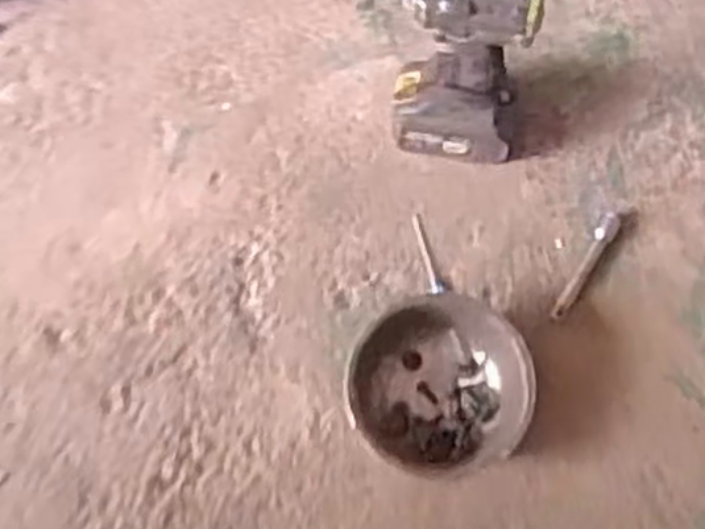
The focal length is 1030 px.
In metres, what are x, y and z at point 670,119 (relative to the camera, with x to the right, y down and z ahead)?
(0.344, -0.157, 1.096)

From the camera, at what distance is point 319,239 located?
1044mm

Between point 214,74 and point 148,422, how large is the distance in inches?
14.77

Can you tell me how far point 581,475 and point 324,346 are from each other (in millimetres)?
271

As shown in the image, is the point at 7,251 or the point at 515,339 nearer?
the point at 515,339

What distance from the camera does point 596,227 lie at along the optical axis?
1.035 metres

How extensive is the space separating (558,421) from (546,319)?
0.332ft

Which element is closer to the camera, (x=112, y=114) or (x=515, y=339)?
(x=515, y=339)

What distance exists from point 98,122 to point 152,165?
78mm

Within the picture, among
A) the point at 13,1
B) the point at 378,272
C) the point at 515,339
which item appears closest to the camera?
the point at 515,339

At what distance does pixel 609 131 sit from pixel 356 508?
1.557ft

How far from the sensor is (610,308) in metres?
1.011

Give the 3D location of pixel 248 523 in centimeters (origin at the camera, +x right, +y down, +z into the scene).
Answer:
(-9.3, 23.3, 94.5)

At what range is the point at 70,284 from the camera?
1028 millimetres

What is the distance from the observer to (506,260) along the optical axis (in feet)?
3.354

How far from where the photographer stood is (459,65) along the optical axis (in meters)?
0.986

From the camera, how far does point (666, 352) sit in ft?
3.269

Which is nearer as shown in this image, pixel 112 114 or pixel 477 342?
pixel 477 342

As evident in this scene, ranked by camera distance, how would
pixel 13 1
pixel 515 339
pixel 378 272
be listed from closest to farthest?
pixel 515 339 < pixel 378 272 < pixel 13 1

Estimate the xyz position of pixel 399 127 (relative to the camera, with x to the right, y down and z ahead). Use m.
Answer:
(0.048, -0.137, 1.030)

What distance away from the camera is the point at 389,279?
1023 millimetres

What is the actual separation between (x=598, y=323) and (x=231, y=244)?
37.3 centimetres

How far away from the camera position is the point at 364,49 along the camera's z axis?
1124mm
